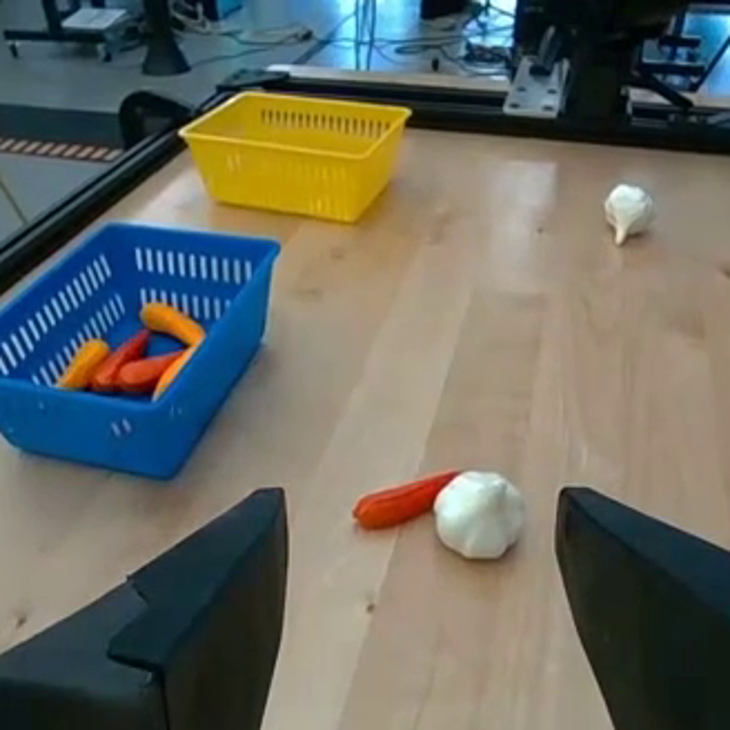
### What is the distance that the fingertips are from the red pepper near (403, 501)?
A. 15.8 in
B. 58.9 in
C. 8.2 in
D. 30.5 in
C.

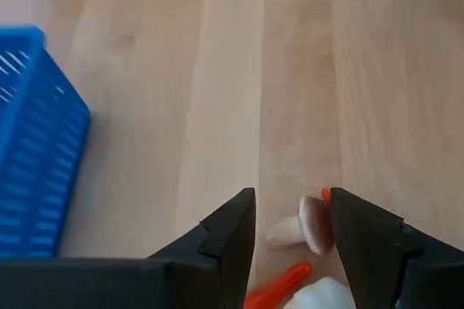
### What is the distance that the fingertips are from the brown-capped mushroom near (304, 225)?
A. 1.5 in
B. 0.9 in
B.

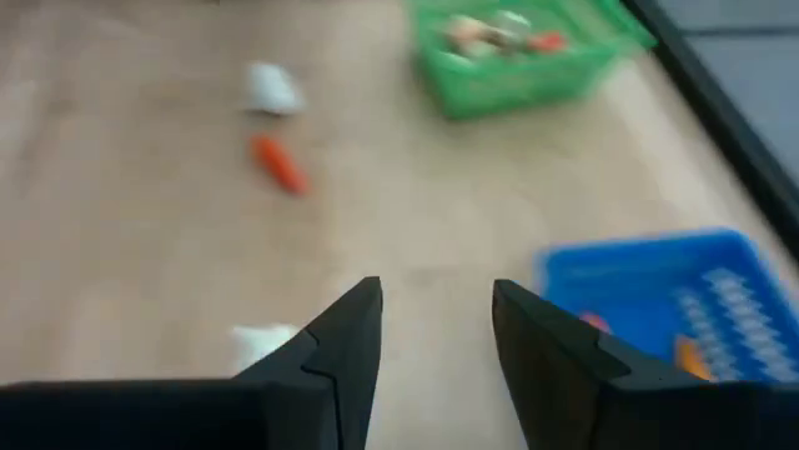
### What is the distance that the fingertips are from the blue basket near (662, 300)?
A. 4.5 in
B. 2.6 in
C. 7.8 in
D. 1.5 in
C.

